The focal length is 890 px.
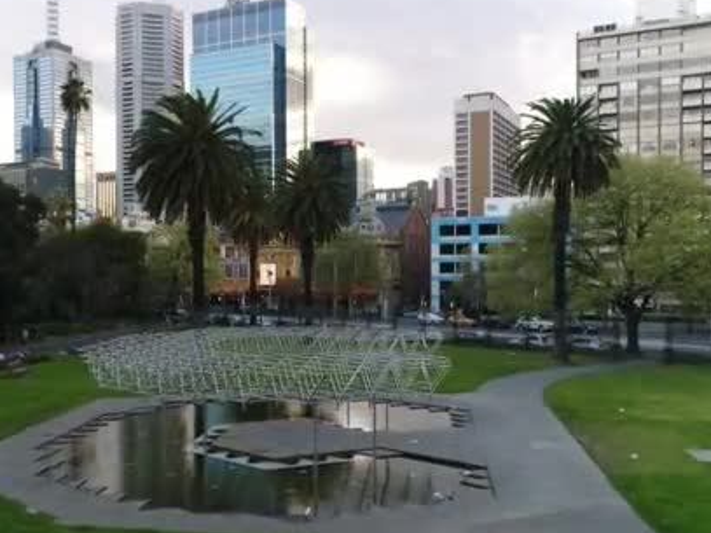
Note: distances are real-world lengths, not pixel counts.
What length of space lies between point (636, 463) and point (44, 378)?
27.4 meters

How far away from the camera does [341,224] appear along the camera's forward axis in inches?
2734

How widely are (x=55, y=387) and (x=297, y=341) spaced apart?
14.8 meters

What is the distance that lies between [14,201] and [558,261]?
124 feet

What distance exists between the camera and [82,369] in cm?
4336

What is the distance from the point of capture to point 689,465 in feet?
68.9

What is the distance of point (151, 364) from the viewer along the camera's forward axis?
2773 centimetres

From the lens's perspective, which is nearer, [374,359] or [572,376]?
[374,359]

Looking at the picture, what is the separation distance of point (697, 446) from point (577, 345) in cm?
3891

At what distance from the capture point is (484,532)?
49.1ft

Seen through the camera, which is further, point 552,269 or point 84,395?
point 552,269

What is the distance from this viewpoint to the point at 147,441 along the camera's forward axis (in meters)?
23.9

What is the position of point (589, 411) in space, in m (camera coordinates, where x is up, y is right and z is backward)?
(-4.91, 7.89, -30.74)

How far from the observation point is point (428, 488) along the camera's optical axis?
1875cm

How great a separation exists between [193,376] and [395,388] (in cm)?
716

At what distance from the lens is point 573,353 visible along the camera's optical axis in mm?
58337

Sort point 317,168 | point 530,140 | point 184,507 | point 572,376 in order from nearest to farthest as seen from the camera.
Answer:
1. point 184,507
2. point 572,376
3. point 530,140
4. point 317,168

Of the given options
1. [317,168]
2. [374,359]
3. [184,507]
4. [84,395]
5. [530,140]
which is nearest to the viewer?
[184,507]

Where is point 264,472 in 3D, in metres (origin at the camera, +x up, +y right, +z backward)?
(-4.65, -2.05, -19.95)

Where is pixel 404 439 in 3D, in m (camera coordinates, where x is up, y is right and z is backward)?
(-4.75, 1.33, -24.56)

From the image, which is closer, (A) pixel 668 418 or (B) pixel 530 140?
(A) pixel 668 418

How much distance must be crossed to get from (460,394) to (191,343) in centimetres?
1070

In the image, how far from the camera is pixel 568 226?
178 feet
